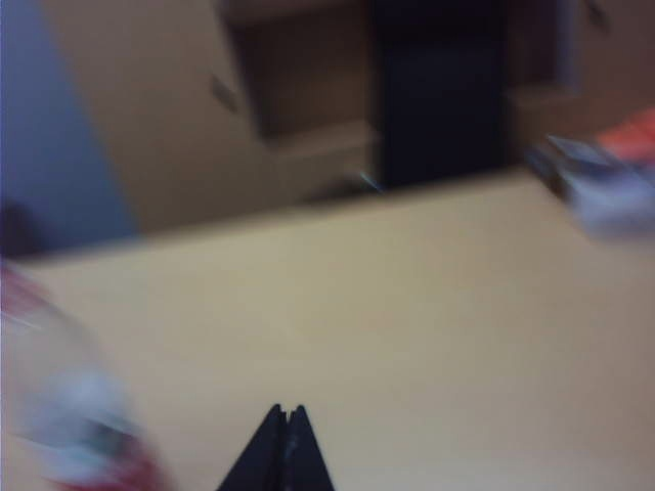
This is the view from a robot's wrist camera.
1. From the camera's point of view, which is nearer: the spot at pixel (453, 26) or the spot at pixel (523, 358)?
spot at pixel (523, 358)
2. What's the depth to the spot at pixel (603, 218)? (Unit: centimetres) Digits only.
64.1
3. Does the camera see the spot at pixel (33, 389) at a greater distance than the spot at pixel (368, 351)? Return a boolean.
False
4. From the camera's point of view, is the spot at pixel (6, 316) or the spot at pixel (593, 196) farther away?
spot at pixel (593, 196)
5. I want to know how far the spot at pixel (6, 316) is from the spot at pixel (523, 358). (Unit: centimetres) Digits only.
42.6
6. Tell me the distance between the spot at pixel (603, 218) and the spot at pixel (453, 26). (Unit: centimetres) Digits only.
64.8
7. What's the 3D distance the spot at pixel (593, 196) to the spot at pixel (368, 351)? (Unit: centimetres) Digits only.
39.3
